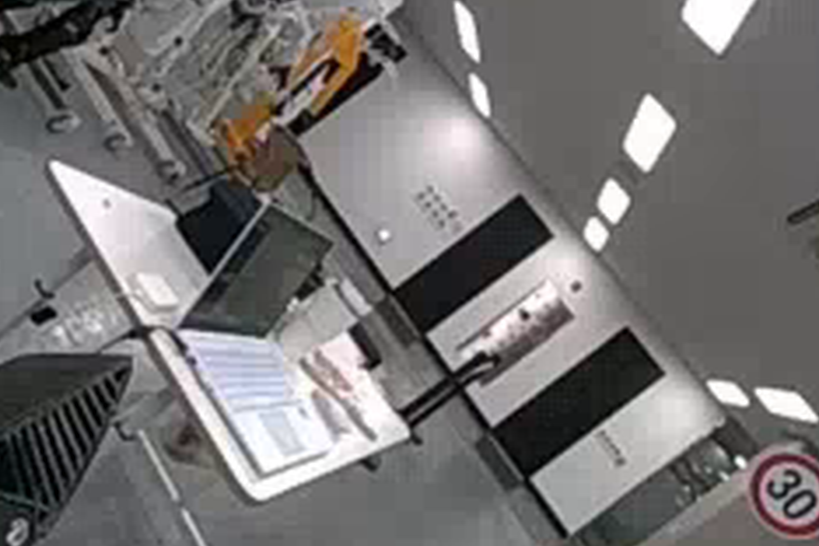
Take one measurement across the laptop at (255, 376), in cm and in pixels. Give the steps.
Actual span ≈ 35.4 cm
Edges: (255, 215), (255, 470)
Span in the image = 470 − 215 = 255 px
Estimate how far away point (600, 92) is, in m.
5.58
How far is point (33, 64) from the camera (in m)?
3.64
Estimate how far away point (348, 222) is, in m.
8.71
